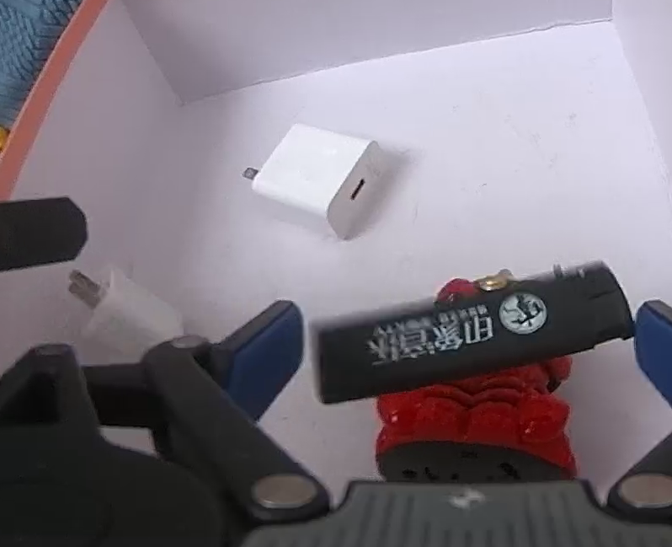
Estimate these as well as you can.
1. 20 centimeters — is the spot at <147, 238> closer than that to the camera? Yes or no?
no
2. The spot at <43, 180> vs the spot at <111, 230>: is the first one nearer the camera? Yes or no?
yes
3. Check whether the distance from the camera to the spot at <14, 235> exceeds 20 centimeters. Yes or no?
no
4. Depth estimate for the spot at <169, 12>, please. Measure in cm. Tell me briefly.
I'd estimate 35.5 centimeters.
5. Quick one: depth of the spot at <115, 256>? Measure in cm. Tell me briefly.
I'd say 34.4 centimeters.
